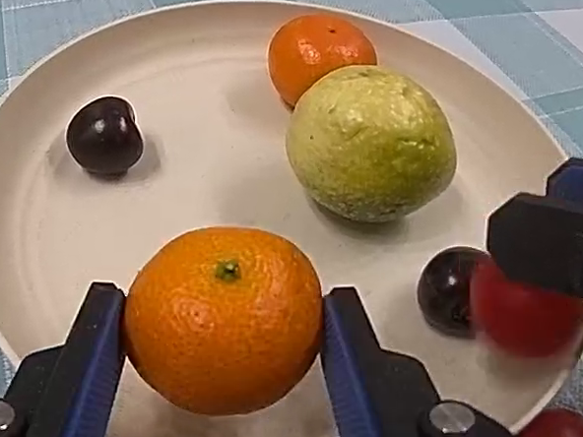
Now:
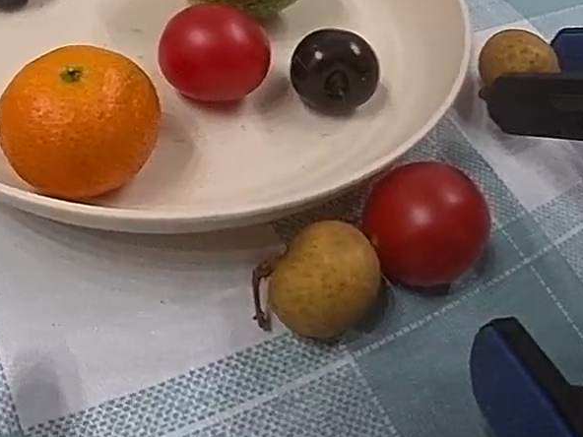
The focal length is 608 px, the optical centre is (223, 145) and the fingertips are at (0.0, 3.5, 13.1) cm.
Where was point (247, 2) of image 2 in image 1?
[380, 211]
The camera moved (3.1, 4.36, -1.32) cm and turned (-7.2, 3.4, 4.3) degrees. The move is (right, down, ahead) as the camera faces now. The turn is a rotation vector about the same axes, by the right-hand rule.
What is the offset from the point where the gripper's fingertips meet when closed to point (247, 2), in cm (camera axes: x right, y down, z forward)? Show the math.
Same point in image 1: (380, 211)
Lens distortion: small
Corrected for the turn = (380, 211) rotated by (7.2, -3.4, -4.3) degrees = (343, 124)
Parallax in y = 124 - 2 = 122 px
Pixels from centre = 124 - 145 = -21 px
Depth = (focal length * move down - pixels from centre * move ahead) / parallax = (608 * 4.36 - (-21) * (-1.32)) / 122 = (2650.88 - 27.72) / 122 = 2623.16 / 122 = 21.5 cm
Right of the camera ~ 0.9 cm
Down from the camera ~ -5.2 cm
From the fingertips = (right, down, depth) - fingertips = (0.9, -5.2, 21.5) - (0.0, 3.5, 13.1) = (0.9, -8.7, 8.4) cm
Is that point where the fingertips would close? no
